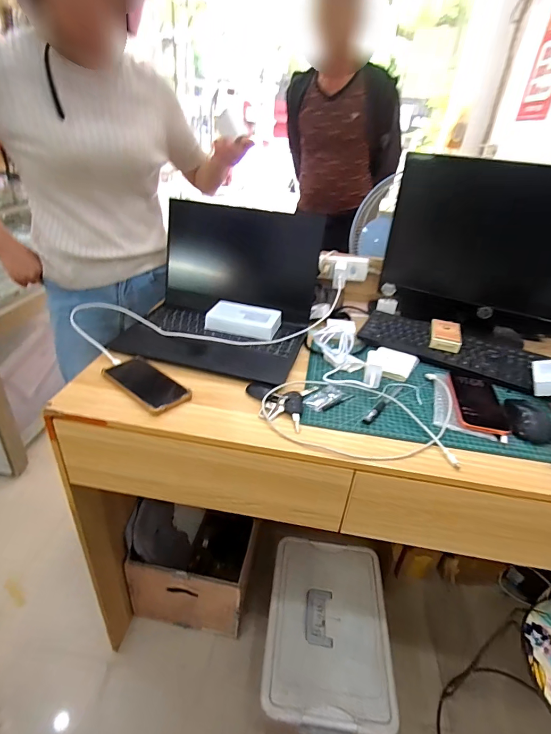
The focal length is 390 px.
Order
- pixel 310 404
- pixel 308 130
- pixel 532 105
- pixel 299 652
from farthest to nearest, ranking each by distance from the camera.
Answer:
pixel 532 105 > pixel 308 130 > pixel 299 652 > pixel 310 404

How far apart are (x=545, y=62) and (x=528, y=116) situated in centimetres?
23.4

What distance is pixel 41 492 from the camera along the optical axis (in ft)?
5.192

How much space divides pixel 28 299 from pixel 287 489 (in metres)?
1.235

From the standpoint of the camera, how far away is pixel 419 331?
2.853 feet

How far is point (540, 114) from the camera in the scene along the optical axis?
2.062 m

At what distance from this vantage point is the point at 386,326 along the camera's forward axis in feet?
2.890

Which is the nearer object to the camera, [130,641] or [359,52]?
[130,641]

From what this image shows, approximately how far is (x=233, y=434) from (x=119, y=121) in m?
0.655

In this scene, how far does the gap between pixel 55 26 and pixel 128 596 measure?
1.219 metres

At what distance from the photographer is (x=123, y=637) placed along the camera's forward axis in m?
1.002

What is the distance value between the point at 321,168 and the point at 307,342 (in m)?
1.097

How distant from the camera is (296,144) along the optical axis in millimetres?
1605

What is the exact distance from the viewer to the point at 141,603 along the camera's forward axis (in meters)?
1.012

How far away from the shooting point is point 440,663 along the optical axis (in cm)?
102.3

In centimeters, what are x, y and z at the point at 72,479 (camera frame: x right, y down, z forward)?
(-35.8, 19.8, 67.9)

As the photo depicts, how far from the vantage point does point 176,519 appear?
115.6 centimetres

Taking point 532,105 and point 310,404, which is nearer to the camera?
point 310,404

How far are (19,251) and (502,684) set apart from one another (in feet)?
5.056

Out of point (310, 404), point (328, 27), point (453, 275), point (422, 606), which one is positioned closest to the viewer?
point (310, 404)

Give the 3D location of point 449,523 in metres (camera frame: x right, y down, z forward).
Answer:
(0.263, 0.238, 0.584)

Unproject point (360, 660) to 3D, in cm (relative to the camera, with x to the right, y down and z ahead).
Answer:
(19.0, 66.1, 86.5)

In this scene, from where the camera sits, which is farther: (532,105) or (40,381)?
(532,105)
